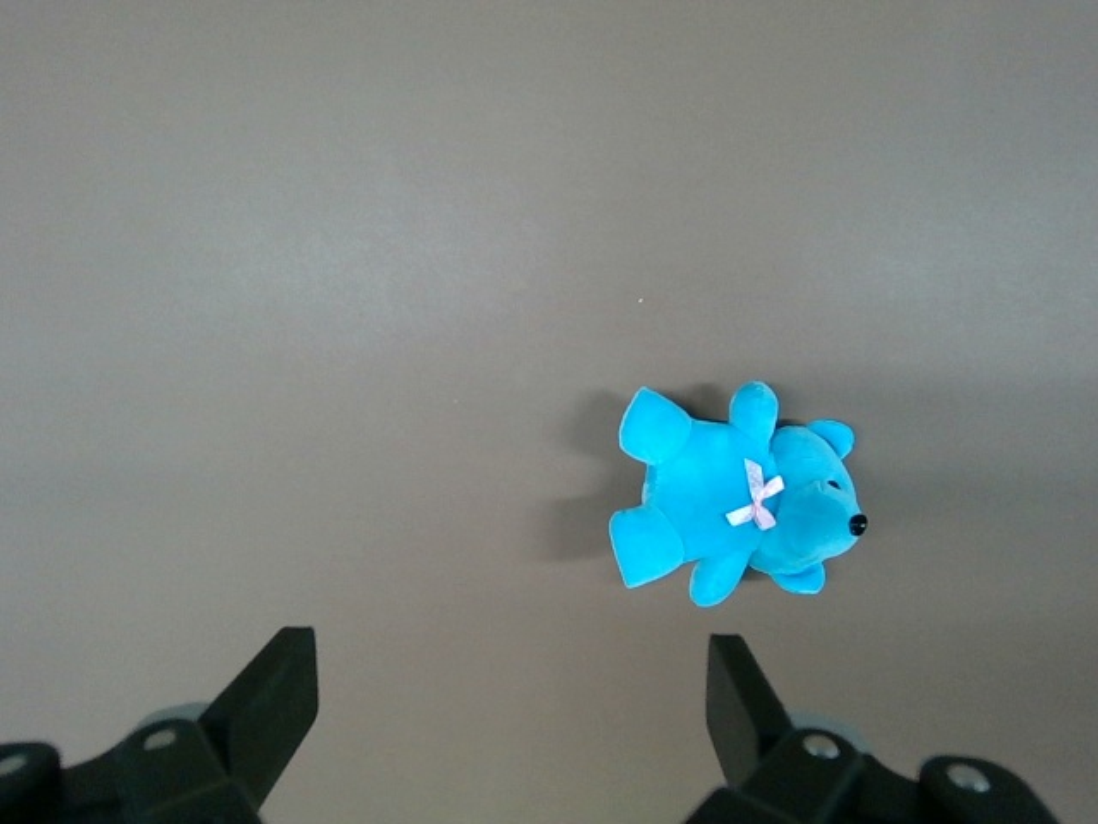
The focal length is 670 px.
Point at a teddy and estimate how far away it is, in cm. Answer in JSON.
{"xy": [735, 496], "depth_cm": 49.8}
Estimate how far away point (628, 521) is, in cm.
49.5
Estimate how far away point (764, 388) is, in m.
0.49
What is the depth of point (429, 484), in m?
0.56
